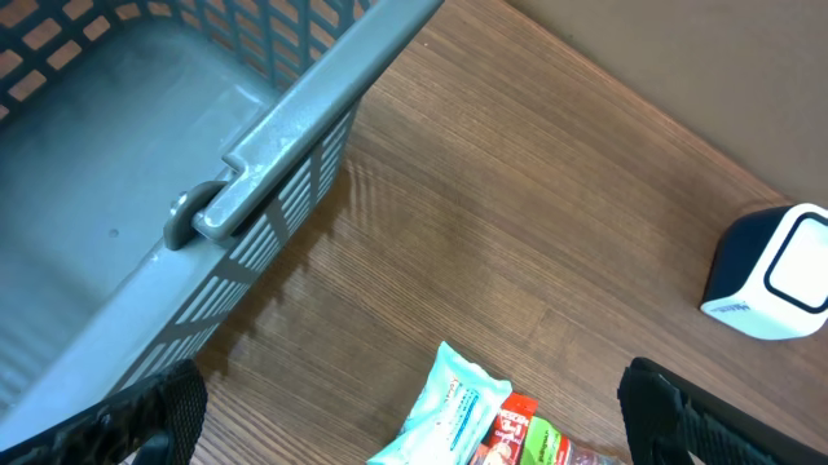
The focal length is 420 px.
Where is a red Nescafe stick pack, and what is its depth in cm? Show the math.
Position in the image: (510, 426)
Edge pixels: (494, 421), (525, 433)
Apparent span = sqrt((525 - 494)**2 + (433 - 421)**2) = 33 px
Real span ~ 3.1 cm
Depth = focal length * real span / apparent span = 420 * 3.1 / 33 = 39.5 cm
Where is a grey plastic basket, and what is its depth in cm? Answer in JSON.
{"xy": [174, 96], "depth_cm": 37.3}
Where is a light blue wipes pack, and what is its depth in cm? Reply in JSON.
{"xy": [461, 398], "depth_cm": 36.4}
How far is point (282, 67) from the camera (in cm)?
34.5
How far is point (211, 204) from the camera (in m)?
0.129
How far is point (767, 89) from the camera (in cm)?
40.8
